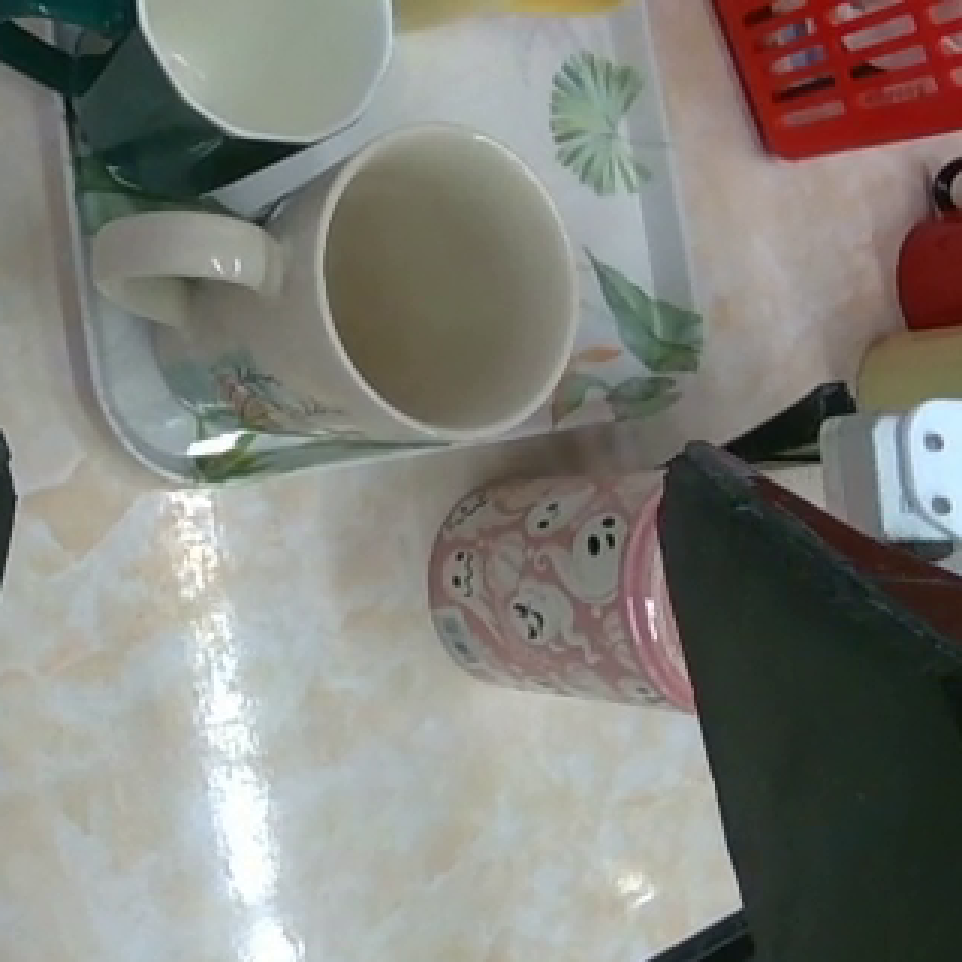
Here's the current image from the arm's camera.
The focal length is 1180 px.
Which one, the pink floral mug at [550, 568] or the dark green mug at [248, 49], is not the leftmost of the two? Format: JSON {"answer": "the pink floral mug"}
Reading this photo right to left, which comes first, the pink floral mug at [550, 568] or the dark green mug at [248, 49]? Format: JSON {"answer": "the pink floral mug"}
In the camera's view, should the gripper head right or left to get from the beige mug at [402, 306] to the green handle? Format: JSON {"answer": "left"}
